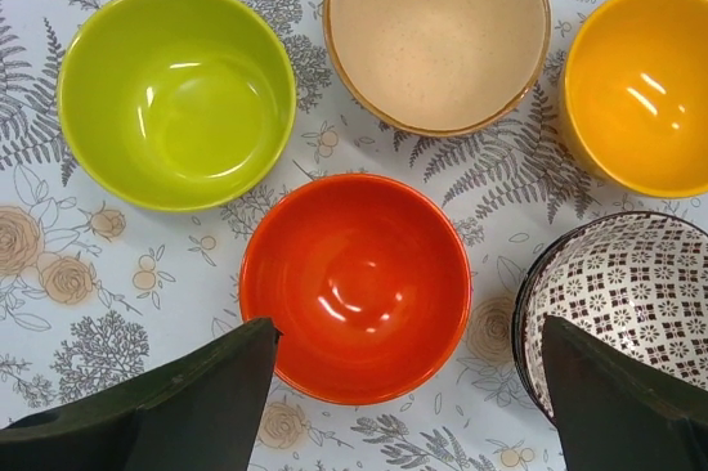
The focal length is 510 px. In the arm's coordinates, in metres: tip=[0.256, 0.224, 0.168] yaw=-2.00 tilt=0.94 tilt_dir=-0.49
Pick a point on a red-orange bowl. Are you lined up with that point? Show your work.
Red-orange bowl: pixel (355, 264)
Where the gripper would land if lowered straight down: (393, 314)
Offset right in the image ≈ -0.021 m
Offset up in the image ≈ 0.028 m
Image right, in the arm's axes = (cos(yaw), sin(yaw)) = (cos(-2.00), sin(-2.00)) = (-0.416, -0.909)
Image up, in the arm's axes = (-sin(yaw), cos(yaw)) = (0.909, -0.416)
Move = offset right * image right + offset up * image up = -0.021 * (-0.416, -0.909) + 0.028 * (0.909, -0.416) = (0.034, 0.007) m
Target = tip + move = (0.256, 0.224) + (0.034, 0.007) = (0.290, 0.231) m
Distance to move = sqrt(0.034^2 + 0.007^2) = 0.035 m
Lined up (within 0.02 m)? 0.035 >= 0.02, so no
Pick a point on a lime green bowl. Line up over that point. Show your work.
Lime green bowl: pixel (178, 98)
Where the gripper would land if lowered straight down: (393, 314)
Offset right in the image ≈ -0.122 m
Offset up in the image ≈ 0.121 m
Image right, in the arm's axes = (cos(yaw), sin(yaw)) = (cos(-2.00), sin(-2.00)) = (-0.416, -0.909)
Image up, in the arm's axes = (-sin(yaw), cos(yaw)) = (0.909, -0.416)
Move = offset right * image right + offset up * image up = -0.122 * (-0.416, -0.909) + 0.121 * (0.909, -0.416) = (0.161, 0.061) m
Target = tip + move = (0.256, 0.224) + (0.161, 0.061) = (0.417, 0.285) m
Distance to move = sqrt(0.161^2 + 0.061^2) = 0.172 m
Lined up to begin with (within 0.02 m)? 0.172 >= 0.02, so no
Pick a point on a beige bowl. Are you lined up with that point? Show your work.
Beige bowl: pixel (435, 34)
Where the gripper would land if lowered straight down: (393, 314)
Offset right in the image ≈ 0.025 m
Offset up in the image ≈ 0.163 m
Image right, in the arm's axes = (cos(yaw), sin(yaw)) = (cos(-2.00), sin(-2.00)) = (-0.416, -0.909)
Image up, in the arm's axes = (-sin(yaw), cos(yaw)) = (0.909, -0.416)
Move = offset right * image right + offset up * image up = 0.025 * (-0.416, -0.909) + 0.163 * (0.909, -0.416) = (0.138, -0.091) m
Target = tip + move = (0.256, 0.224) + (0.138, -0.091) = (0.394, 0.133) m
Distance to move = sqrt(0.138^2 + (-0.091)^2) = 0.165 m
Lined up (within 0.02 m)? 0.165 >= 0.02, so no
